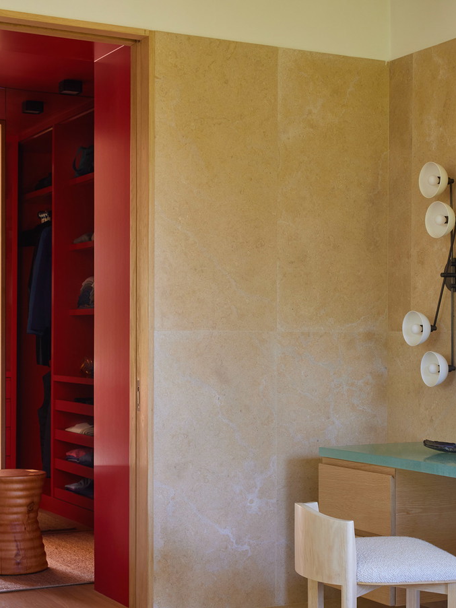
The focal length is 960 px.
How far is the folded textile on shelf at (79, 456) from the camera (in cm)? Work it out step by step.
Edge pixels: (65, 457), (93, 457)
Real size ~ 16.7 cm
Apparent size = 93 - 65 = 28 px
Depth = focal length * real size / apparent size = 960 * 16.7 / 28 = 572.6 cm
